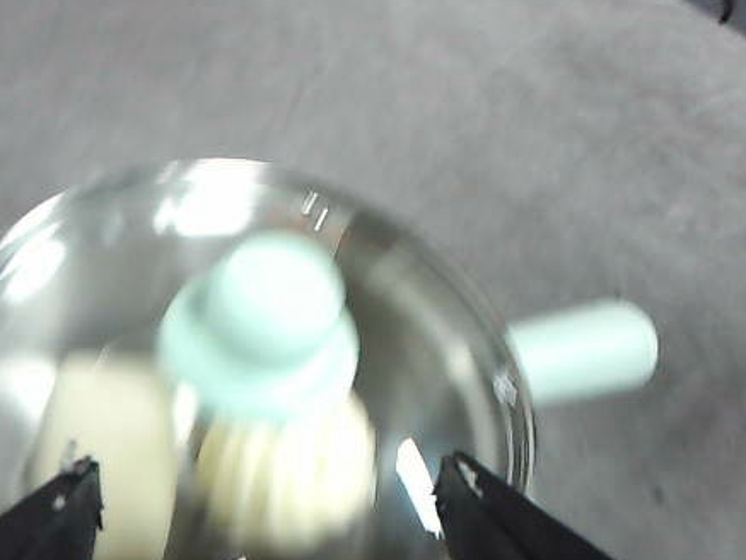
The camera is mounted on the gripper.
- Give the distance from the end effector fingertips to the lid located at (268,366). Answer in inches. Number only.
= 2.3
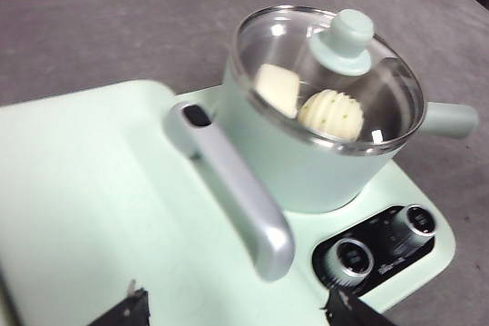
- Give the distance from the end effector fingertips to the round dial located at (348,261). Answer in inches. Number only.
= 8.2
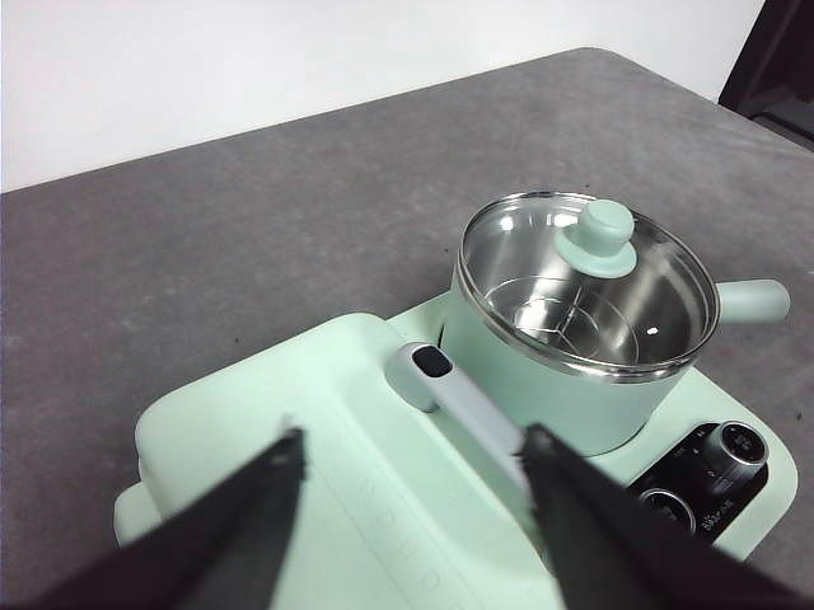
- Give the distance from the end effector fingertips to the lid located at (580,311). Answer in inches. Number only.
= 12.2
